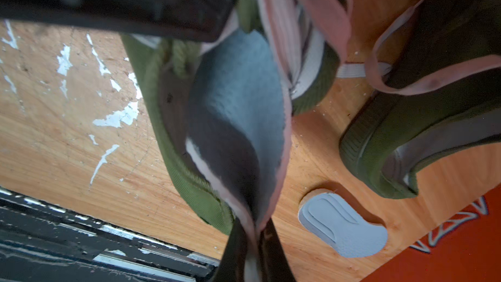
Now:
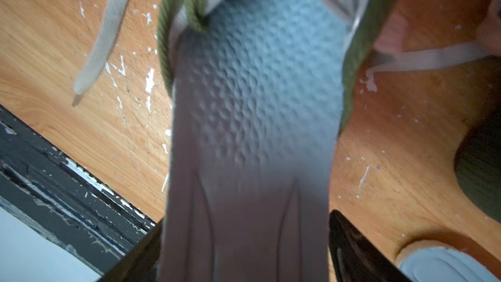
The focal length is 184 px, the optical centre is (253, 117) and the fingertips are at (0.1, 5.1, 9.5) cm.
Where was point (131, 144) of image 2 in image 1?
[38, 135]
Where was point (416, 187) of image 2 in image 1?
[317, 157]
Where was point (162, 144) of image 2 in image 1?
[89, 135]
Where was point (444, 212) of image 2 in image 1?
[329, 171]
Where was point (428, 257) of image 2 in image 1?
[317, 199]
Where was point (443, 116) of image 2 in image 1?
[338, 111]
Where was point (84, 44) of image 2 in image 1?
out of view
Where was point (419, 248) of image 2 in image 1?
[313, 195]
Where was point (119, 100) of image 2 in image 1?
[9, 81]
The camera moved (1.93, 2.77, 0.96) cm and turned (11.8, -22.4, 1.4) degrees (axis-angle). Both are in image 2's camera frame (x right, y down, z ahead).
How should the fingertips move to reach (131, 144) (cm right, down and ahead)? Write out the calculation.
In image 1: (38, 135)
Lens distortion: small
With the camera's turn undone = (38, 135) rotated by (-11.8, 22.4, -1.4) degrees = (156, 168)
Disparity in x = 156 - 131 = 25 px
Pixels from centre = 156 - 253 = -97 px
Depth = (focal length * move right - pixels from centre * move ahead) / disparity = (184 * 1.93 - (-97) * 0.96) / 25 = (355.12 - (-93.12)) / 25 = 448.24 / 25 = 17.9 cm
Right of the camera = (x - centre x) * depth / focal length = (131 - 253) * 17.9 / 184 = -11.9 cm
Down from the camera = (y - centre y) * depth / focal length = (144 - 117) * 17.9 / 184 = 2.6 cm
Offset = (right, down, depth) - fingertips = (-11.9, 2.6, 17.9) - (0.1, 5.1, 9.5) = (-12.0, -2.5, 8.4) cm
Between the fingers? no
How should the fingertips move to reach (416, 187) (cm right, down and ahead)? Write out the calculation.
In image 1: (317, 157)
Lens distortion: small
With the camera's turn undone = (317, 157) rotated by (-11.8, 22.4, -1.4) degrees = (429, 214)
Disparity in y = 214 - 187 = 27 px
Pixels from centre = 214 - 117 = 97 px
Depth = (focal length * move down - pixels from centre * move ahead) / disparity = (184 * 2.77 - 97 * 0.96) / 27 = (509.68 - 93.12) / 27 = 416.56 / 27 = 15.4 cm
Right of the camera ≈ 13.7 cm
Down from the camera ≈ 5.5 cm
Offset = (right, down, depth) - fingertips = (13.7, 5.5, 15.4) - (0.1, 5.1, 9.5) = (13.6, 0.4, 5.9) cm
Between the fingers? no
